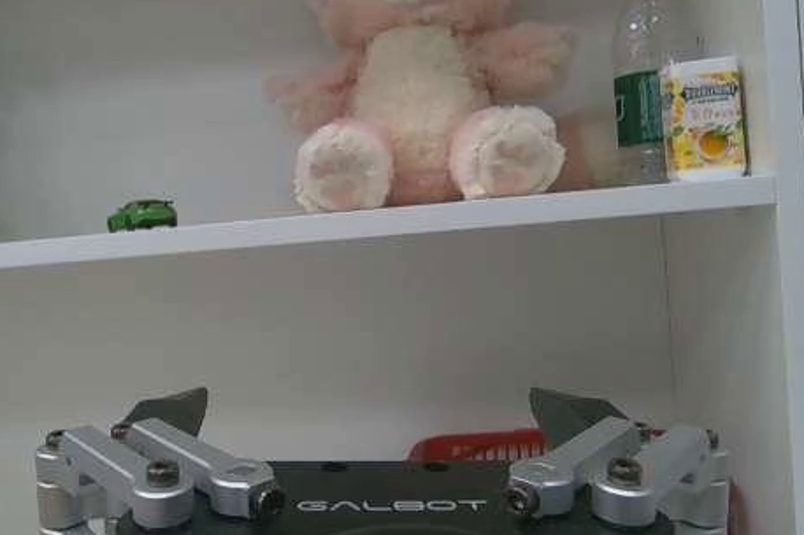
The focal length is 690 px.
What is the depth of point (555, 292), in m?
0.669
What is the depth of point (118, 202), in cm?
74.6
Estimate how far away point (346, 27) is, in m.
0.594
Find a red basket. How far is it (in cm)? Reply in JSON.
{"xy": [513, 444], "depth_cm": 67.0}
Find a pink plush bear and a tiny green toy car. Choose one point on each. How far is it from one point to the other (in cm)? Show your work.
Pink plush bear: pixel (420, 118), depth ≈ 53.7 cm
Tiny green toy car: pixel (143, 214), depth ≈ 53.8 cm
Gap in the image plane ≈ 22.9 cm
Depth gap = 53.8 - 53.7 = 0.1 cm
Total distance = √(gap in the image plane² + depth gap²) = √(22.9² + 0.1²) = 22.9 cm
